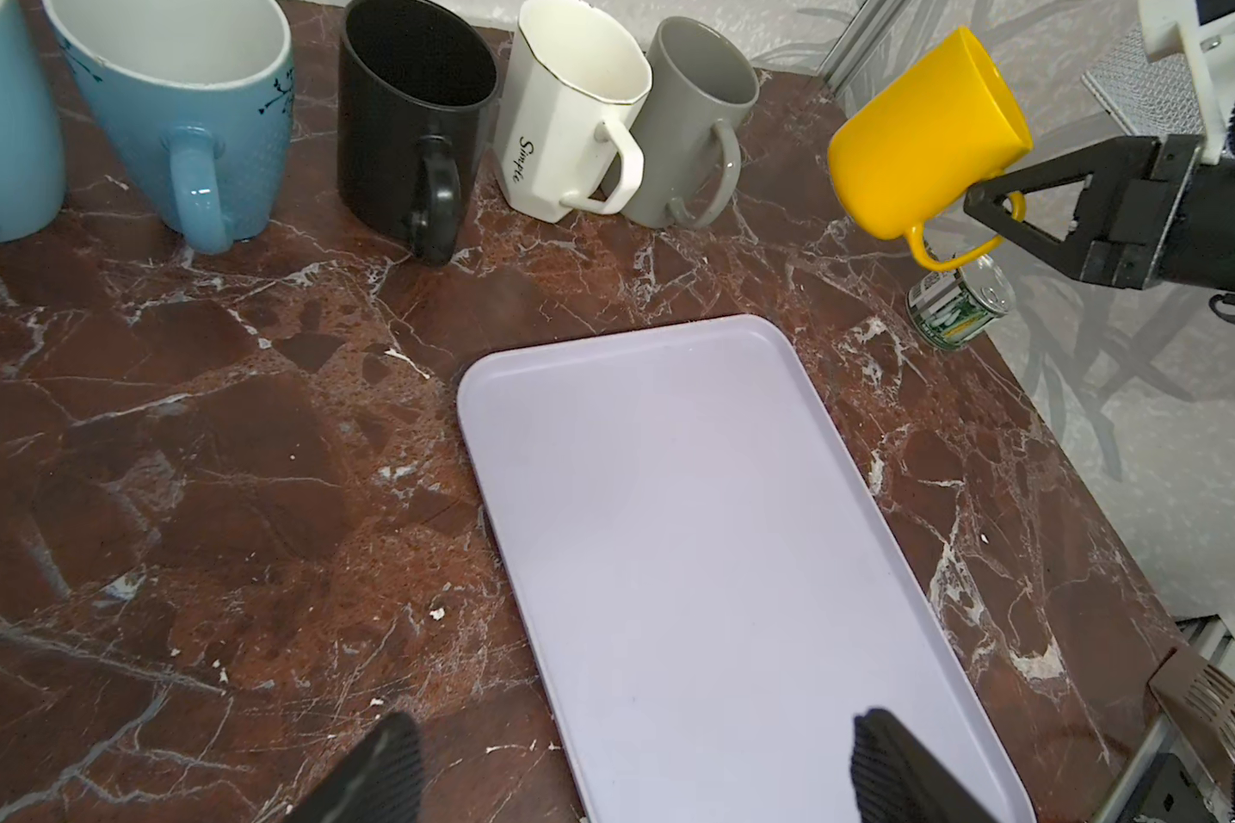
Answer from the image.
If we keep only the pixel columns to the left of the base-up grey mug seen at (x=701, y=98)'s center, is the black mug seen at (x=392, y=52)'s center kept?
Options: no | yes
yes
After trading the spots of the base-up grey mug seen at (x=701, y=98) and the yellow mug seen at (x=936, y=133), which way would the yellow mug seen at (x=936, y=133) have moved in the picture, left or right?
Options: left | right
left
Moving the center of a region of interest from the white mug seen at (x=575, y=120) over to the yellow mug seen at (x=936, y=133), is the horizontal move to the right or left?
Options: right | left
right
